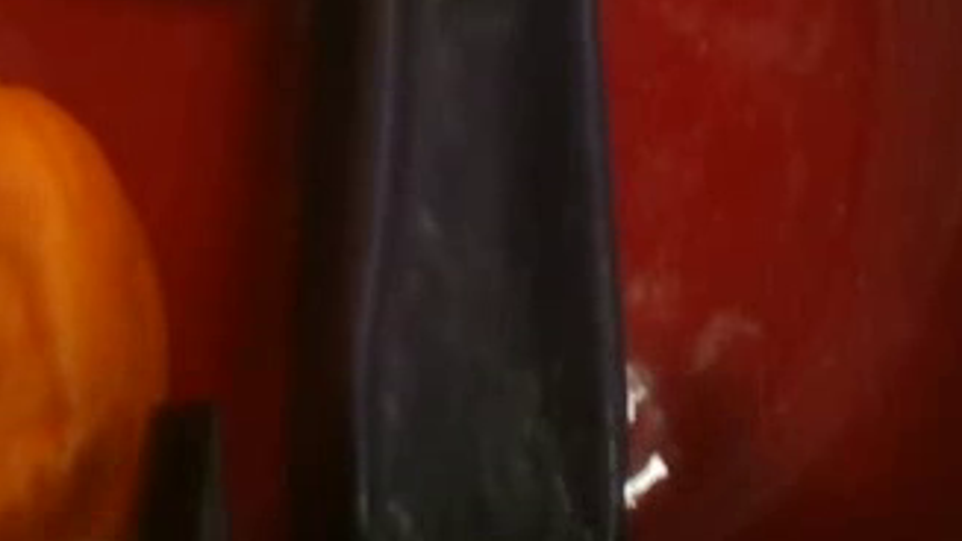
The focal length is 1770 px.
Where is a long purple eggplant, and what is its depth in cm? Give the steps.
Pixel: (486, 363)
Edge pixels: (360, 71), (598, 73)
Apparent size = sqrt((598 - 360)^2 + (73 - 71)^2) = 238 px
Actual size ≈ 2.9 cm
Distance from the camera = focal length * actual size / apparent size = 1770 * 2.9 / 238 = 21.6 cm
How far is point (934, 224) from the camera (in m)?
0.246
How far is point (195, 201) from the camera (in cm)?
24.2
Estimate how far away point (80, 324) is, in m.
0.188
